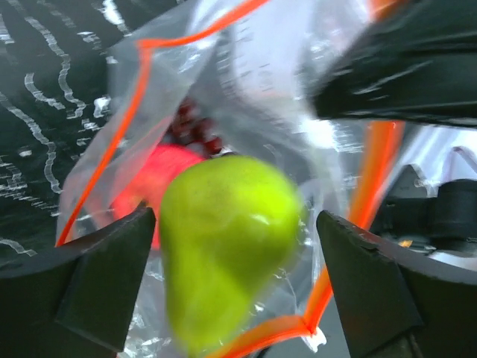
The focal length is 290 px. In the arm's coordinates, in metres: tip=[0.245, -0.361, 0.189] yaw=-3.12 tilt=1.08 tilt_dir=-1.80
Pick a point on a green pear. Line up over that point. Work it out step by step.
Green pear: at (232, 210)
Going straight down, the gripper lands at: (235, 219)
Offset right in the image ≈ -0.011 m
Offset up in the image ≈ 0.003 m
Image right, in the arm's axes = (cos(yaw), sin(yaw)) = (cos(-3.12), sin(-3.12)) = (-1.000, -0.022)
Image up, in the arm's axes = (-sin(yaw), cos(yaw)) = (0.022, -1.000)
Move = offset right × image right + offset up × image up = -0.011 × (-1.000, -0.022) + 0.003 × (0.022, -1.000) = (0.011, -0.003) m
Goal = tip + move = (0.245, -0.361) + (0.011, -0.003) = (0.256, -0.364) m
Length of the move = √(0.011² + (-0.003)²) = 0.011 m
Lined up already (within 0.02 m)? 0.011 < 0.02, so yes
